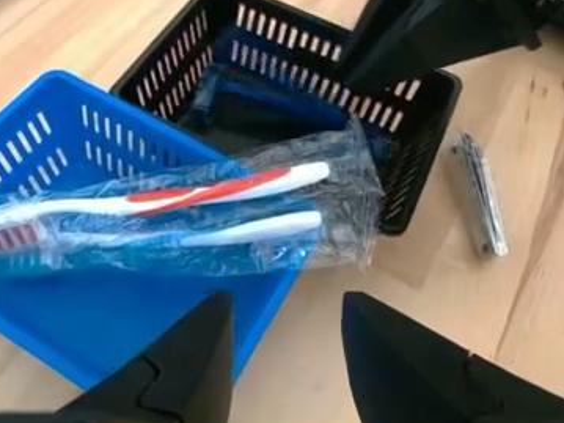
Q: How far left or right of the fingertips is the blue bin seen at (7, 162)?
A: 4.8 in to the left
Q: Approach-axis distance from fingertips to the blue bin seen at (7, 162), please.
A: approx. 5.5 in
